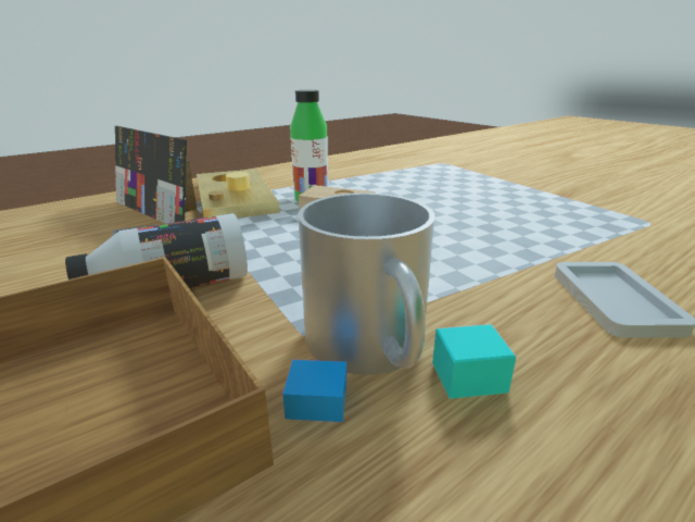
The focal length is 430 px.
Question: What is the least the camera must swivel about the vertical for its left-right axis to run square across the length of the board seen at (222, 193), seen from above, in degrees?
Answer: Approximately 20°

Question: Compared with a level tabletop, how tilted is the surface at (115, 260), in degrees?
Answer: Approximately 60°

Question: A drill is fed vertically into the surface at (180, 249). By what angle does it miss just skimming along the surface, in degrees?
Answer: Approximately 33°

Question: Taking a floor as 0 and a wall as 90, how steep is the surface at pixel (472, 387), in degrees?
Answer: Approximately 90°

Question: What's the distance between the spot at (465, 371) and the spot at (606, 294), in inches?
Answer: Approximately 7.3 inches

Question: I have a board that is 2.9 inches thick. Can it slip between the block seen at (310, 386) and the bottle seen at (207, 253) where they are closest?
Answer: Yes

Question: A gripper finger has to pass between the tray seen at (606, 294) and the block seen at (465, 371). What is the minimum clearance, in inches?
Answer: Approximately 3.9 inches

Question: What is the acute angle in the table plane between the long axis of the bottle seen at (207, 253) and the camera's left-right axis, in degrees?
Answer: Approximately 26°

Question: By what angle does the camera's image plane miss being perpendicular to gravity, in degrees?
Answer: Approximately 64°

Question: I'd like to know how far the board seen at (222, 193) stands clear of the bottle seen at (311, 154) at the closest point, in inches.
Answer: Approximately 1.2 inches

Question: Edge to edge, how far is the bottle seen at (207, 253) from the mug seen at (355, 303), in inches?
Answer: Approximately 3.0 inches

